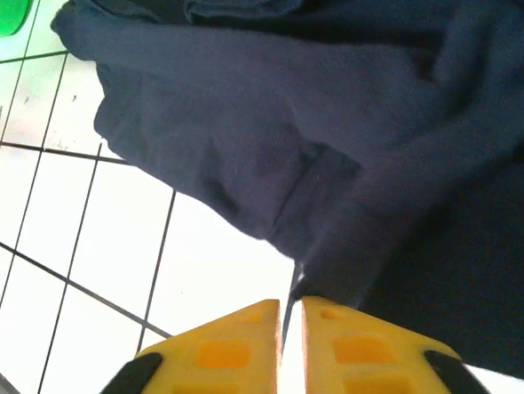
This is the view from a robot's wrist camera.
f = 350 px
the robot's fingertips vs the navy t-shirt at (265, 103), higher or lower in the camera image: lower
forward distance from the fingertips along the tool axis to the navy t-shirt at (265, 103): 11 cm
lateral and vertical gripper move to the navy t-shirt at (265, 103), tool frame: left: 1 cm; up: 3 cm
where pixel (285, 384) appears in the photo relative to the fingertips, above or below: below
